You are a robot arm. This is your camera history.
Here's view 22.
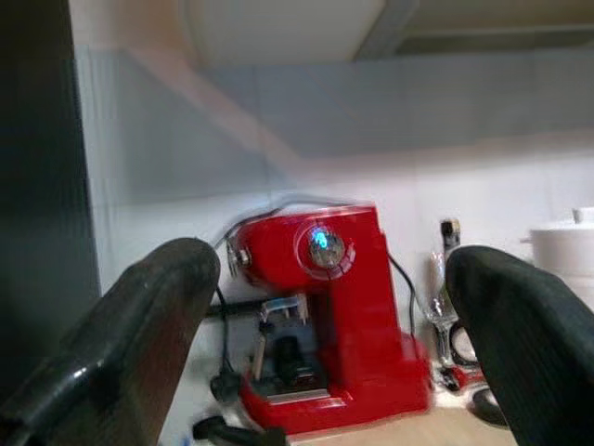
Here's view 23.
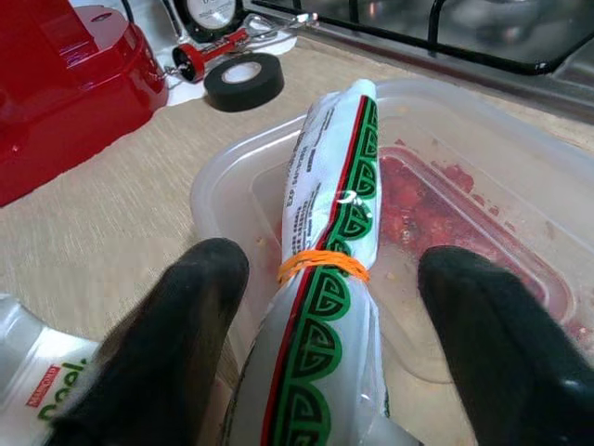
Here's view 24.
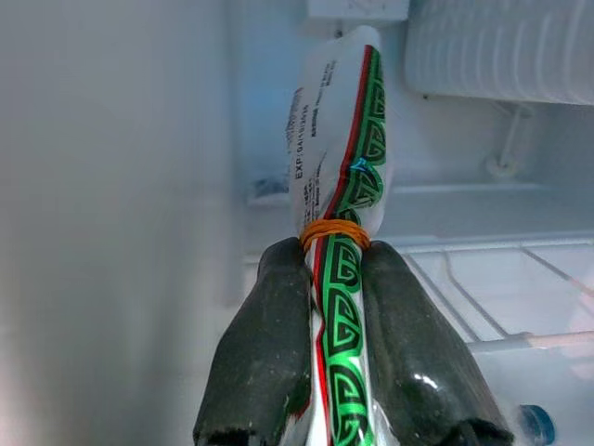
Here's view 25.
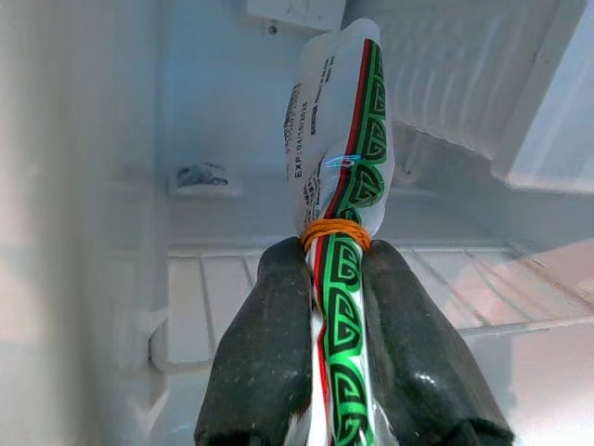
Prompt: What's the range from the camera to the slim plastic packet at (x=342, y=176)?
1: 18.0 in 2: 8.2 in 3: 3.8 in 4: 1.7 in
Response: 3

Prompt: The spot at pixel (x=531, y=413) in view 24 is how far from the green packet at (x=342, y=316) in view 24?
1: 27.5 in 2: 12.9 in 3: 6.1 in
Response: 2

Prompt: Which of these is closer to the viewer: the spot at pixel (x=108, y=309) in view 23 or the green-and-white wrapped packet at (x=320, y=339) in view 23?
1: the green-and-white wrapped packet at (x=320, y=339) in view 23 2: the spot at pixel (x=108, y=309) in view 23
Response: 1

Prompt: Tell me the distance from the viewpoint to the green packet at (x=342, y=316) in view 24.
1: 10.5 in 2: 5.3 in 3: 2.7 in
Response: 3

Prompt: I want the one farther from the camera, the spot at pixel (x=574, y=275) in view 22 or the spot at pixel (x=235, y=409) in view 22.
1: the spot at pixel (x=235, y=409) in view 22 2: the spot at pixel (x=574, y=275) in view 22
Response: 2

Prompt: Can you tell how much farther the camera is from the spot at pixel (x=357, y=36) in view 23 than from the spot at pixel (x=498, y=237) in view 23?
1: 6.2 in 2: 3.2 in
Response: 1

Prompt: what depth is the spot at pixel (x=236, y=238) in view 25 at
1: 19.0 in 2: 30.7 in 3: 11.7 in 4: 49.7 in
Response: 3

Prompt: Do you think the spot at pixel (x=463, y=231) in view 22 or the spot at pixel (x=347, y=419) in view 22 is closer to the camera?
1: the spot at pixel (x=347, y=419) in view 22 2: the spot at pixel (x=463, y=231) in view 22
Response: 1

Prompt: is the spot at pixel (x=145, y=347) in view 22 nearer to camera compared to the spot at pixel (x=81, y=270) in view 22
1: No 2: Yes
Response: 2

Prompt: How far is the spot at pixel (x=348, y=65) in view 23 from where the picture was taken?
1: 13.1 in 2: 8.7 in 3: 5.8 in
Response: 1

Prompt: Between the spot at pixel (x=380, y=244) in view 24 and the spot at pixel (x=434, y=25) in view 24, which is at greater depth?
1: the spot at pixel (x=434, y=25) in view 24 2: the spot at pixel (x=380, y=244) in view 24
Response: 1

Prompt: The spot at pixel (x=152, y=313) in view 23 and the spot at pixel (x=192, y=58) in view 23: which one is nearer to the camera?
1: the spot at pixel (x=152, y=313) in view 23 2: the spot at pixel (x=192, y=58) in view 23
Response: 1

